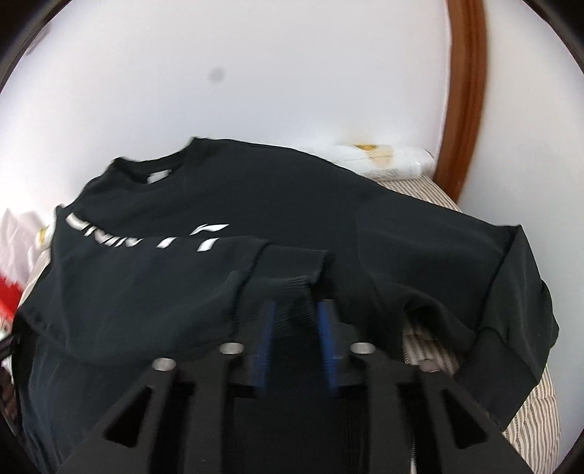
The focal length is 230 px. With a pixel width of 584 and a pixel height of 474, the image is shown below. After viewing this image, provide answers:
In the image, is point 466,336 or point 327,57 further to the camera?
point 327,57

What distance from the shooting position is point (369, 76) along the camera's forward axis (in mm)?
278

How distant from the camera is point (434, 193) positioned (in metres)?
0.321

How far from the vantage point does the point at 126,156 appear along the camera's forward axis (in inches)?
11.47

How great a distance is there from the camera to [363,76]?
278 mm

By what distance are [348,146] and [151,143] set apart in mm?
336

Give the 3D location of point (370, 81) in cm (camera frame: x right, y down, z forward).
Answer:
(12.1, -27.5, 28.4)

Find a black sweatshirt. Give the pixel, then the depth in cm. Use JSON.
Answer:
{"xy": [256, 204], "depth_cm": 28.8}

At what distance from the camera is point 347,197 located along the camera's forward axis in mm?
291

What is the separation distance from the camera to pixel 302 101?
30.1 centimetres

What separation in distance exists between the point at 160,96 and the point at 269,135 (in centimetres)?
19.9

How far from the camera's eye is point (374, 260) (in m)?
0.213

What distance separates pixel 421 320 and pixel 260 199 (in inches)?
9.29

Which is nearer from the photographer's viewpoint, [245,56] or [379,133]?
[245,56]

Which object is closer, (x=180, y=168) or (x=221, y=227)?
(x=221, y=227)

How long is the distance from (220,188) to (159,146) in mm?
152

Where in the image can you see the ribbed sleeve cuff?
(288, 288)

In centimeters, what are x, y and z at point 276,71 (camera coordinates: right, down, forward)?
(-3.1, -26.2, 26.0)

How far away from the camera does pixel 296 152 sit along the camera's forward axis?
1.065 feet
